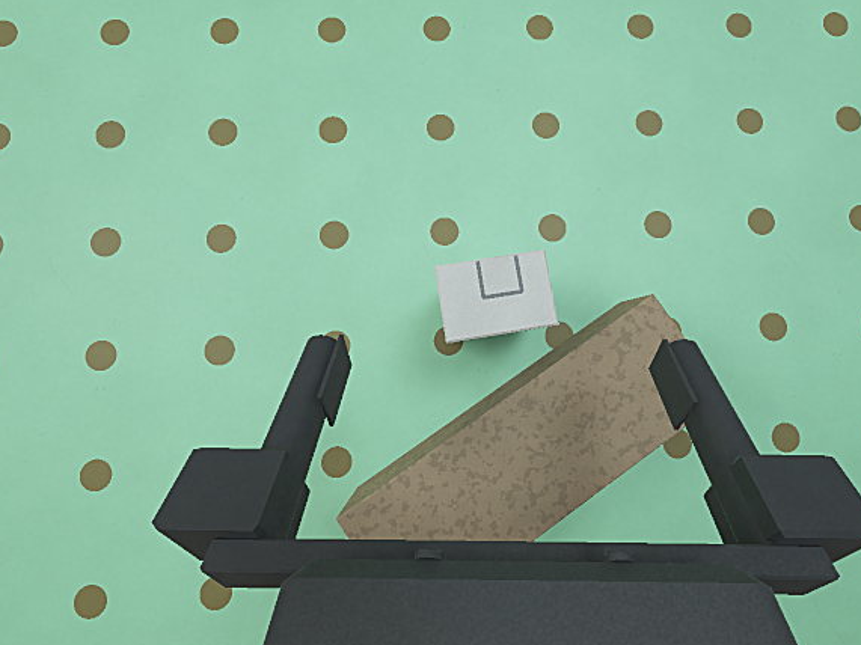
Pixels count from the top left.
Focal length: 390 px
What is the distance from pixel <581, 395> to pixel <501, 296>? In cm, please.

6

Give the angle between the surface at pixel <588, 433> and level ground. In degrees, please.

0

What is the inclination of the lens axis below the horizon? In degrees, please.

85

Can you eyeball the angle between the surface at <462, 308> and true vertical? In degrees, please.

90

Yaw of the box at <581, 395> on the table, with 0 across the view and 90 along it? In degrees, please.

34

